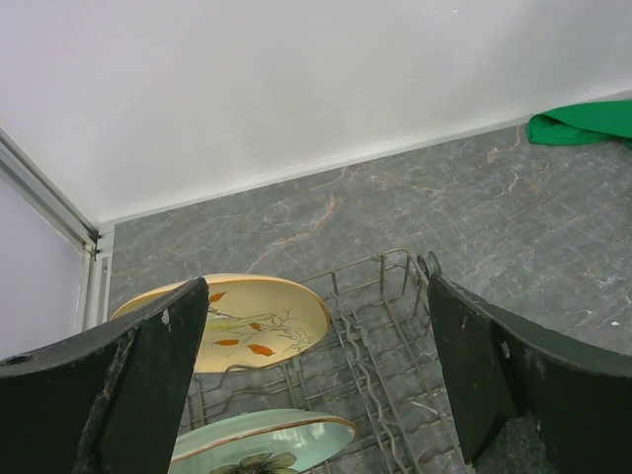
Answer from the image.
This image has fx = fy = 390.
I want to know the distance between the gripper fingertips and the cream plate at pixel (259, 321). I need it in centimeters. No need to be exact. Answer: 26 cm
